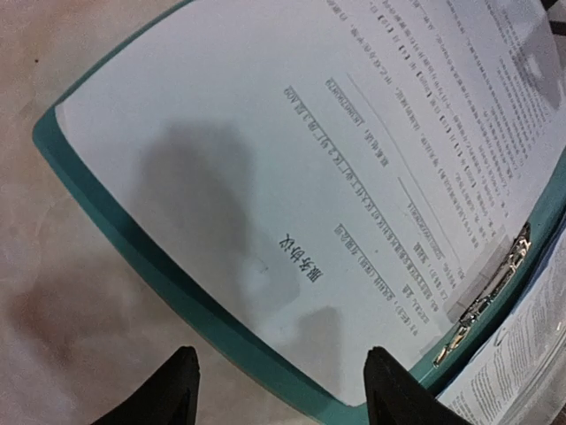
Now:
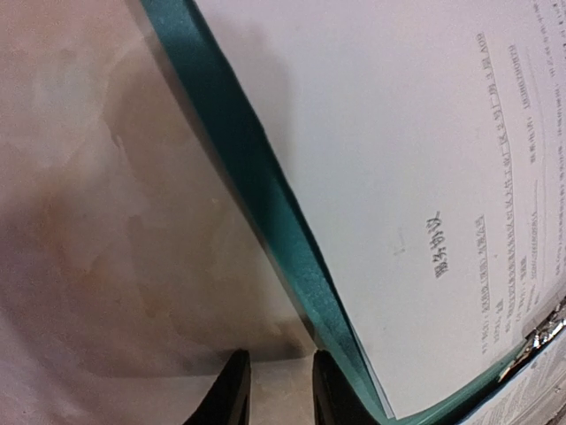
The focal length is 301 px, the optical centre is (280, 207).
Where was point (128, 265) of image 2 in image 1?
[83, 336]
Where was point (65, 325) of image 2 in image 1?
[60, 380]
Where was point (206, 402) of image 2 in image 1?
on the gripper
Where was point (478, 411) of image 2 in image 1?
[444, 400]
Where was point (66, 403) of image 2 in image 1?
out of view
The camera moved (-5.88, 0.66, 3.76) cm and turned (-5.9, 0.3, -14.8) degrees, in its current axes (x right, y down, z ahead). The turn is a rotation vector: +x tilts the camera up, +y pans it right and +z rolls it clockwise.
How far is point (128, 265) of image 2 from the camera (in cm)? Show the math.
In image 1: (83, 336)
Lens distortion: too large to triangulate
Depth by eye: about 7.3 cm
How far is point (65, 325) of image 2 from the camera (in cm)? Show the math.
In image 1: (60, 380)
Lens distortion: too large to triangulate
Depth by eye: about 7.5 cm
